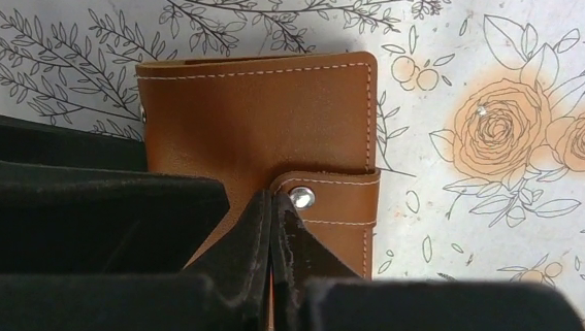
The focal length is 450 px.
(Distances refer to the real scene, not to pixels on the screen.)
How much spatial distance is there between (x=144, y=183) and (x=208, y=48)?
0.206ft

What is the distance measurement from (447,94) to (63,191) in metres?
0.135

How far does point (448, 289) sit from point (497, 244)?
182 millimetres

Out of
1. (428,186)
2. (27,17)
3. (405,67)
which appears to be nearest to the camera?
(27,17)

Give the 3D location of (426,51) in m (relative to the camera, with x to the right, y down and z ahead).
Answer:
(0.048, -0.041, 0.160)

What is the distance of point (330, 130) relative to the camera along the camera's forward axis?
0.475 feet

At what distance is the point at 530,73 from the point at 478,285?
0.161m

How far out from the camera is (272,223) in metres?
0.114

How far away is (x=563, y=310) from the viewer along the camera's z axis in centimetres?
3.4

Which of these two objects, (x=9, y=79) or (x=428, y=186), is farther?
(x=428, y=186)

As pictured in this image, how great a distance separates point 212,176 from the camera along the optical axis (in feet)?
0.480

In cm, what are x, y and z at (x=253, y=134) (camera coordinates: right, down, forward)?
(-1.3, -1.0, 14.2)

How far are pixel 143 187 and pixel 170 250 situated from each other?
2.3 cm

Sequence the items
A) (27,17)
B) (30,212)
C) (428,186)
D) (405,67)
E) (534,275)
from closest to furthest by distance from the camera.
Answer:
(30,212) → (27,17) → (405,67) → (428,186) → (534,275)

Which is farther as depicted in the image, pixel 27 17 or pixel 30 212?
pixel 27 17

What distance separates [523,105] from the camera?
174mm

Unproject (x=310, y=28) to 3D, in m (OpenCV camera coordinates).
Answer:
(0.006, -0.047, 0.151)

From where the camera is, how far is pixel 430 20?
0.512ft

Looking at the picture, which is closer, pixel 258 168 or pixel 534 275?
pixel 258 168

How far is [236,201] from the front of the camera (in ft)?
0.492

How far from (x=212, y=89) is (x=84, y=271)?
2.53 inches

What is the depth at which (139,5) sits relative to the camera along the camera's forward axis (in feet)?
0.459

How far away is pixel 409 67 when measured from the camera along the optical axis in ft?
0.530
